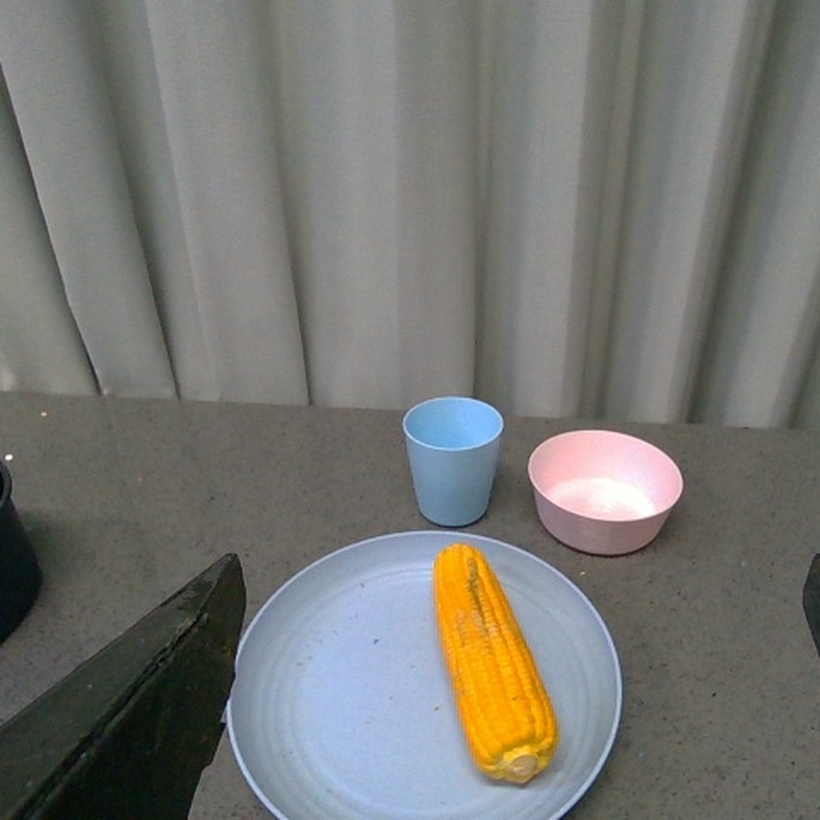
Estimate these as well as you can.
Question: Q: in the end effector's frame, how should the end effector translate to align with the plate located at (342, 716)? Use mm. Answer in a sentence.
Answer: Jog 74mm to the left and 279mm down.

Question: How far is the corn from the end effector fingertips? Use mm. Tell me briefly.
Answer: roughly 274mm

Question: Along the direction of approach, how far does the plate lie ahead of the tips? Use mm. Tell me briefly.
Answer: 179mm ahead.

